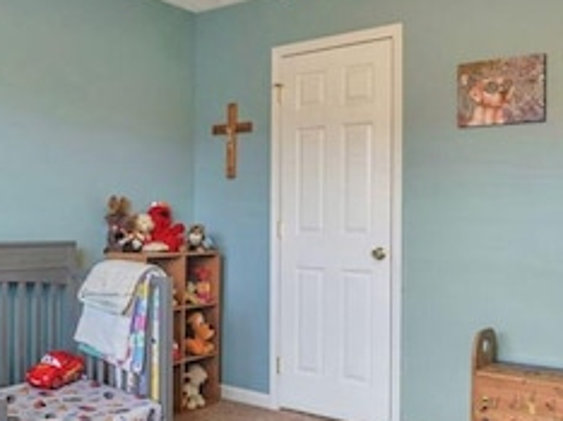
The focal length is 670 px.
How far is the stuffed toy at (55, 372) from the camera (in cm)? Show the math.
Endpoints: (26, 372), (85, 372)
Physical size: about 27.6 cm
Size in the image = 85 - 26 = 59 px
Depth = focal length * physical size / size in the image = 670 * 27.6 / 59 = 313.4 cm
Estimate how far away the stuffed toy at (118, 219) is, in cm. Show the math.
Endpoints: (119, 194), (120, 250)
Physical size: about 30.9 cm
Size in the image = sqrt((120 - 119)^2 + (250 - 194)^2) = 56 px
Depth = focal length * physical size / size in the image = 670 * 30.9 / 56 = 369.7 cm
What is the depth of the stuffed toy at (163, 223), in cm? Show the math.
Endpoints: (166, 203), (167, 250)
Physical size: about 27.1 cm
Size in the image = sqrt((167 - 166)^2 + (250 - 203)^2) = 47 px
Depth = focal length * physical size / size in the image = 670 * 27.1 / 47 = 386.3 cm
